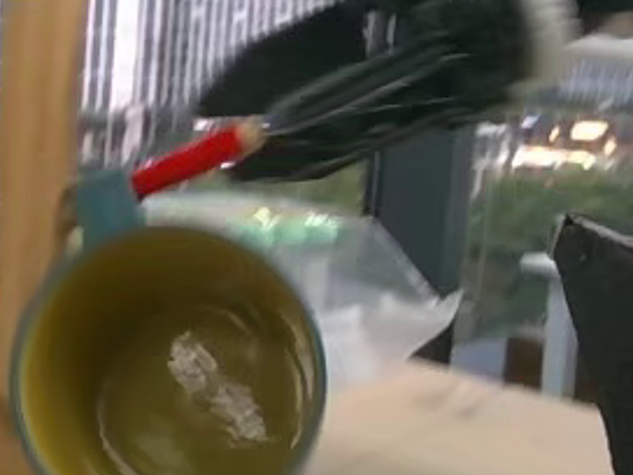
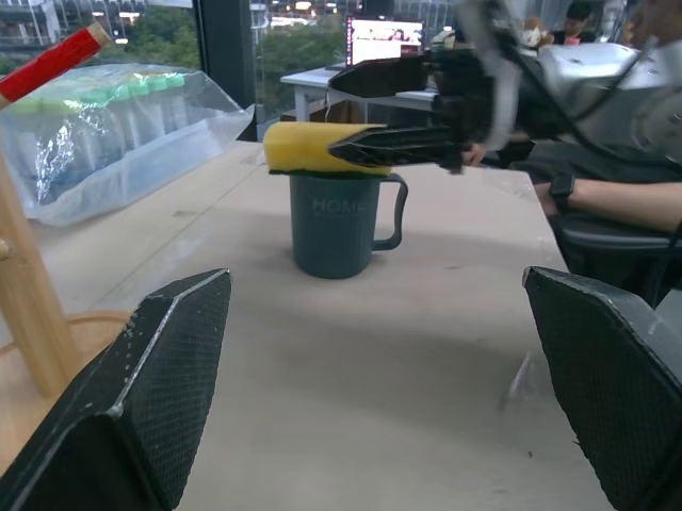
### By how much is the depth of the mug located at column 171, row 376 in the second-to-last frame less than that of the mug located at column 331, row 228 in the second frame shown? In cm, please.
7.3

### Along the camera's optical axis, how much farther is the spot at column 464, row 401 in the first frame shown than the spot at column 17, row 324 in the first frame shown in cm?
45.5

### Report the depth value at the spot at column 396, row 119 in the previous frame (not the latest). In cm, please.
27.0

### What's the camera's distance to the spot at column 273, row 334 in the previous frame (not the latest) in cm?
25.8

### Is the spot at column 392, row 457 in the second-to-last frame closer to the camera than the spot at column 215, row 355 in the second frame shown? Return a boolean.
false

